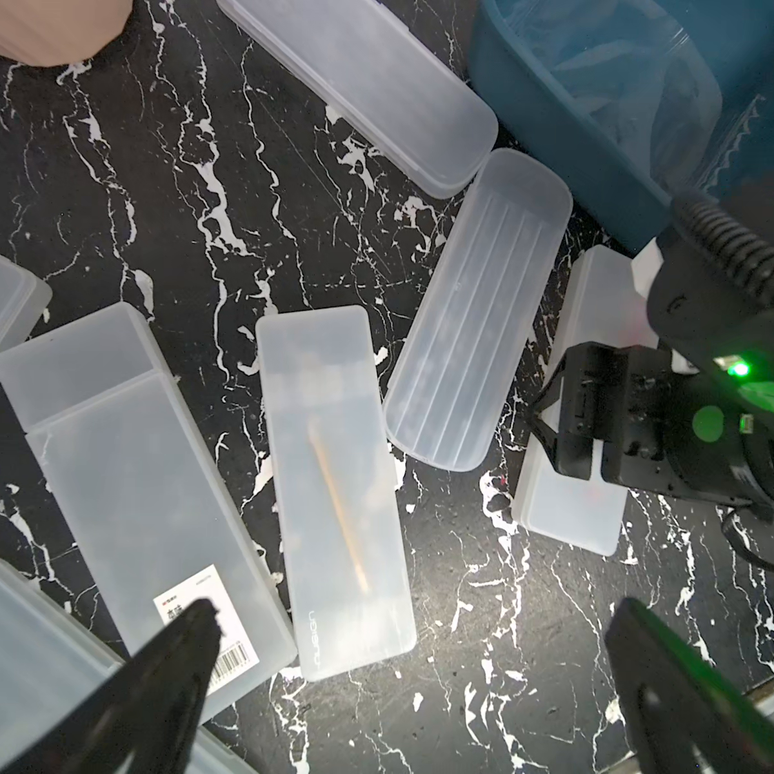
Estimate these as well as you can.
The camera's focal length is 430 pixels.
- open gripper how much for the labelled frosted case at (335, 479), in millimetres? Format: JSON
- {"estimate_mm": 69}
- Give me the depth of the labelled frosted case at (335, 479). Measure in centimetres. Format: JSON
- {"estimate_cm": 25.7}
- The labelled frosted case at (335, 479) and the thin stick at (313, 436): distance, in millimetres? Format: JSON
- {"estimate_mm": 27}
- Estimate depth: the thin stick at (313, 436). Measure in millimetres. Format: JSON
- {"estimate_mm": 254}
